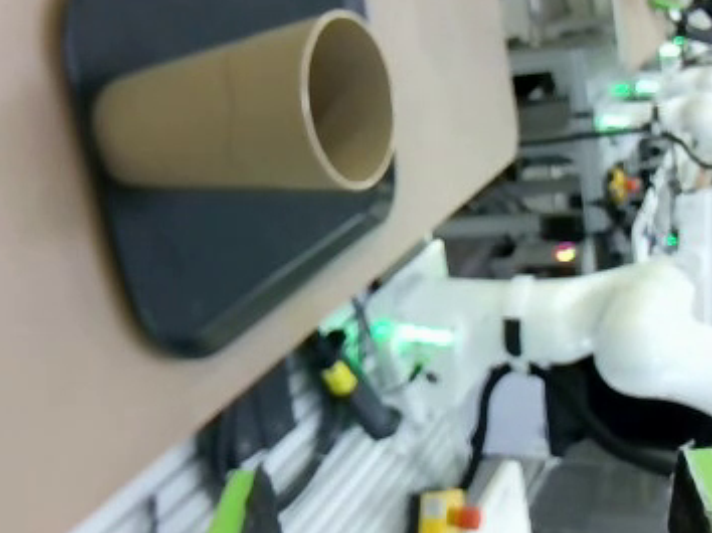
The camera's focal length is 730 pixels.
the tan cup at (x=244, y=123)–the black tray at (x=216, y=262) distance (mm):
181
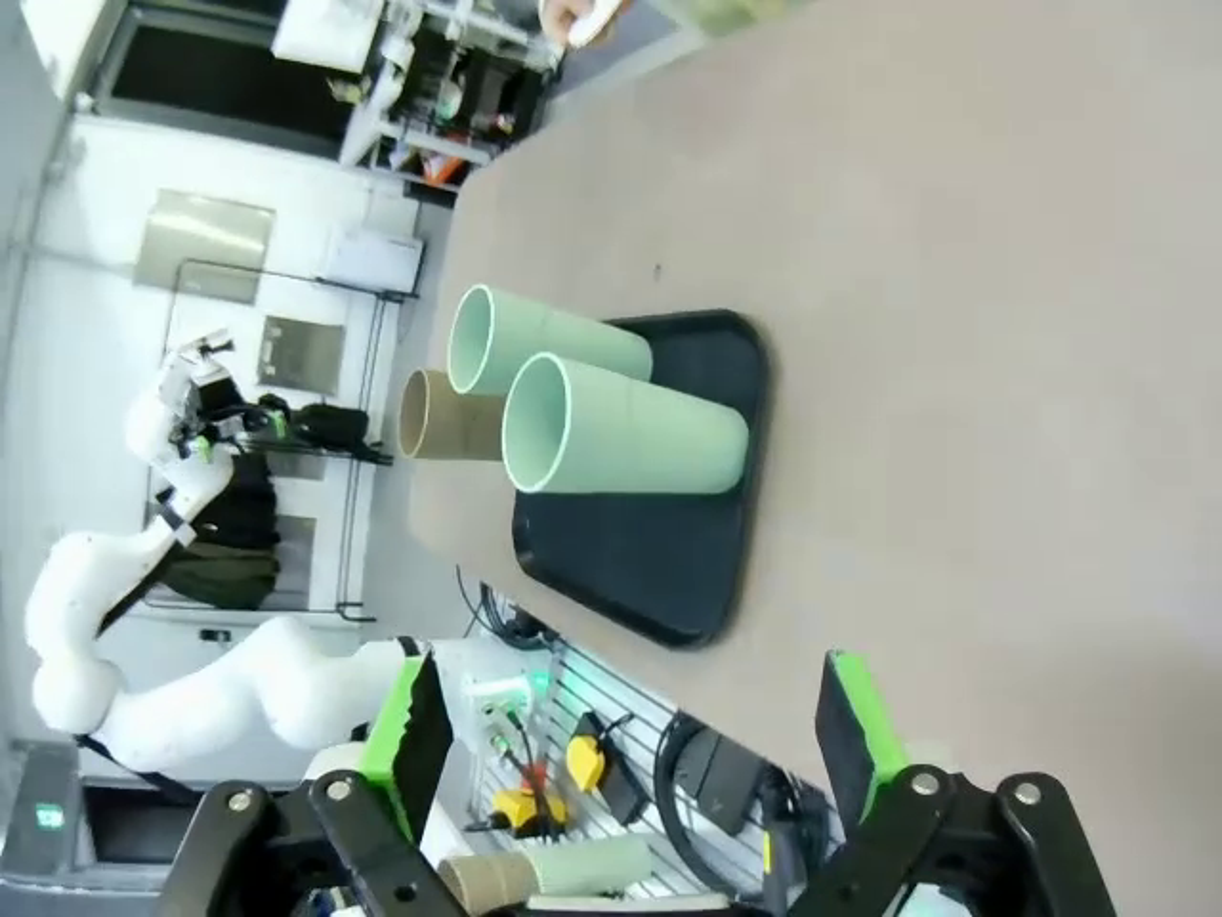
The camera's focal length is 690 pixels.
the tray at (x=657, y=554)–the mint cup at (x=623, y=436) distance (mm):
177
